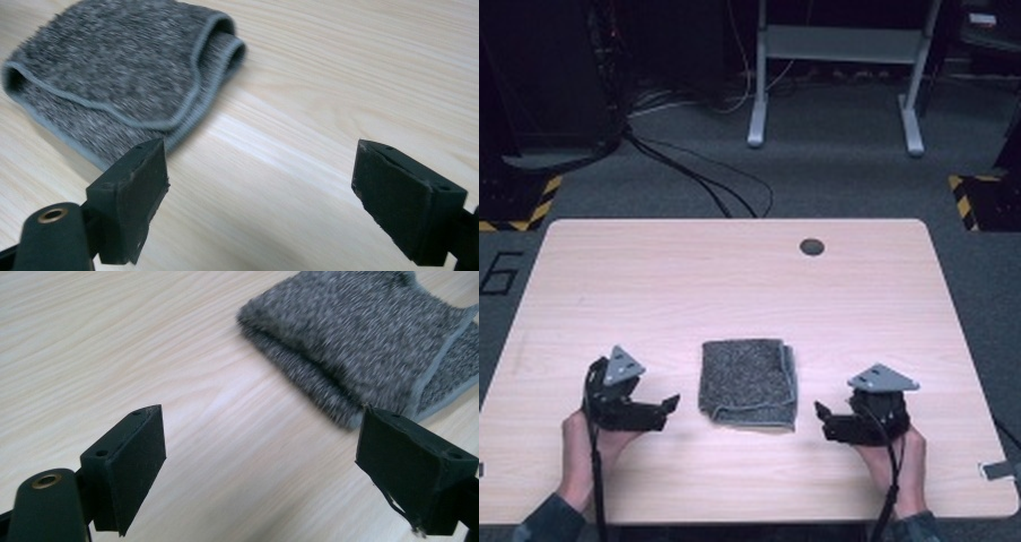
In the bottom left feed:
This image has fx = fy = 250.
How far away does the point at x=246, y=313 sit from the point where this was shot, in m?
The distance from the camera to the point at x=246, y=313 is 0.197 m.

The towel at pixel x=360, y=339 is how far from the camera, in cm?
From where the picture was taken, the towel at pixel x=360, y=339 is about 17.0 cm away.

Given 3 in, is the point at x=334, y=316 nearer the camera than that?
No.

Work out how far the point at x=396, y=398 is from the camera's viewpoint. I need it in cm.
Measured from the camera, the point at x=396, y=398 is 15.1 cm away.

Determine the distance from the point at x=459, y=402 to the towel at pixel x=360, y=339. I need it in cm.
Between the point at x=459, y=402 and the towel at pixel x=360, y=339, the distance is 8.0 cm.

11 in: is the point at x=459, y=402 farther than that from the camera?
No.

